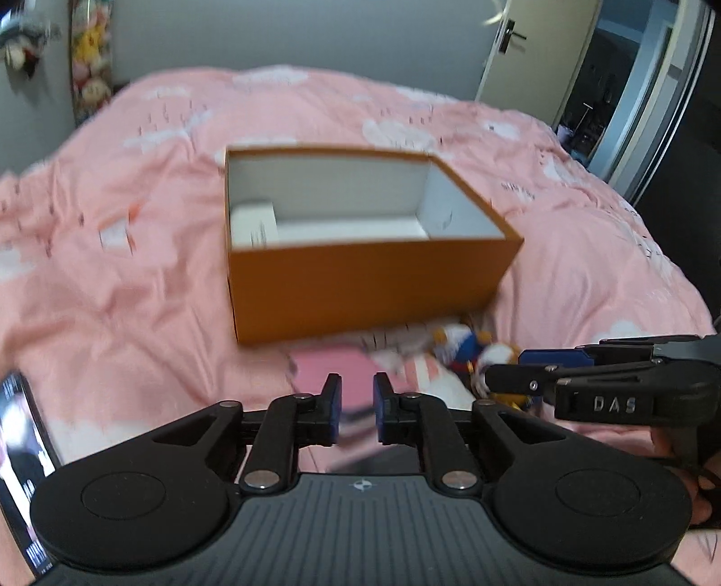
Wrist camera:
<question>Estimate depth: the spot at pixel (208, 191). Give it in cm.</question>
<answer>Around 41.5cm.</answer>
<question>Report the depth value at the spot at pixel (444, 176). Give it in cm.</question>
<answer>41.9cm or so.</answer>
<question>Compute the depth of the spot at pixel (380, 182) in camera coordinates. Give it in cm.</question>
<answer>43.8cm.</answer>
<question>How far off is the spot at pixel (330, 419) from whoever took this picture (cm)?</question>
<answer>I'd estimate 9.2cm.</answer>
